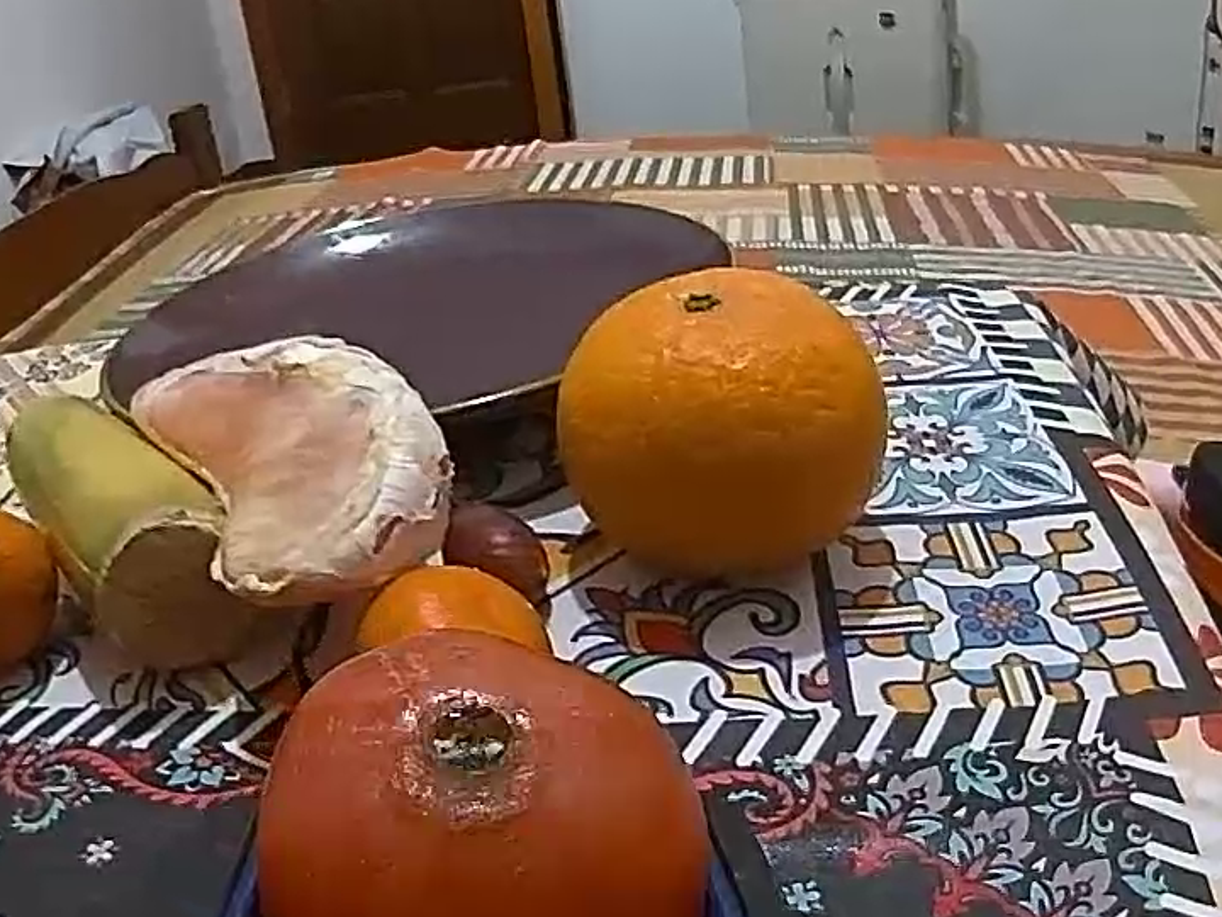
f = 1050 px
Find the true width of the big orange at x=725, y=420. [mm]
63
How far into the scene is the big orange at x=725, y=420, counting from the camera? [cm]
18.1
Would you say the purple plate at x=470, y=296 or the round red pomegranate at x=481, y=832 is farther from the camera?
purple plate
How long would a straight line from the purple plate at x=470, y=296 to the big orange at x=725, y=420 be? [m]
0.181
